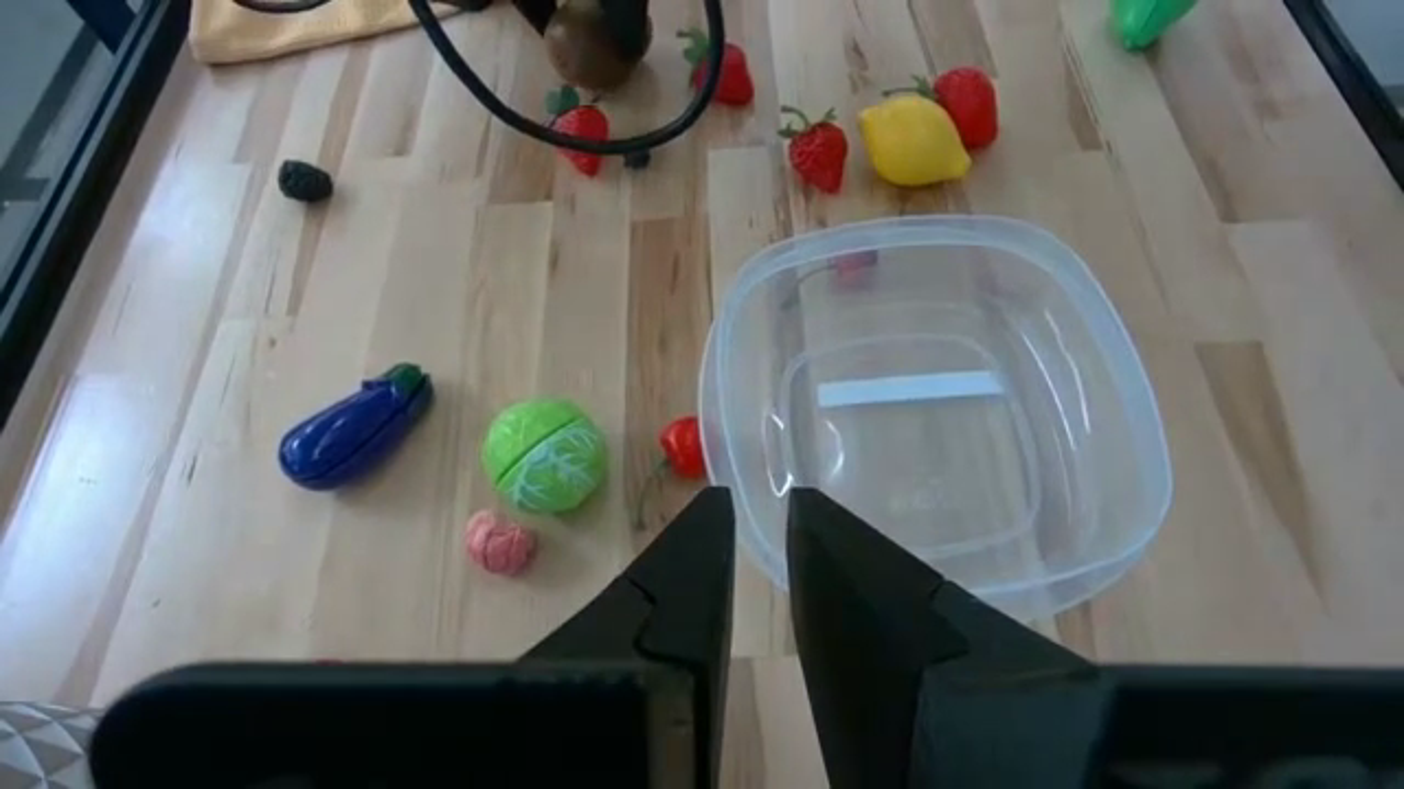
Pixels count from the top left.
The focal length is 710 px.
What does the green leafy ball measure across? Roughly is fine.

Approximately 5 centimeters

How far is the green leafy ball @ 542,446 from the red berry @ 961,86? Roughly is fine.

Approximately 29 centimeters

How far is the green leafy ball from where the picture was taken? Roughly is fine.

Approximately 29 centimeters

